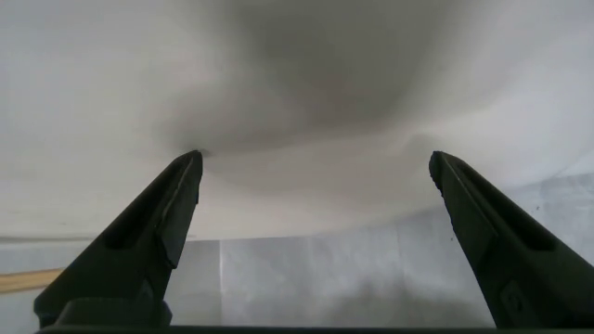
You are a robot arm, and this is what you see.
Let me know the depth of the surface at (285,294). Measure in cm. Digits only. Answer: 81.0
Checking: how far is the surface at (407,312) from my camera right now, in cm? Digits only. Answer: 64.7
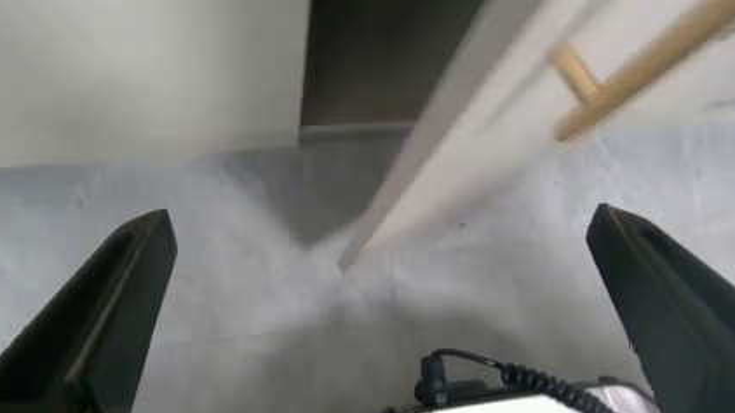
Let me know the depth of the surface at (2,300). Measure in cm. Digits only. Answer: 67.1
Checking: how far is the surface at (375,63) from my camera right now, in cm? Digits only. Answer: 70.2
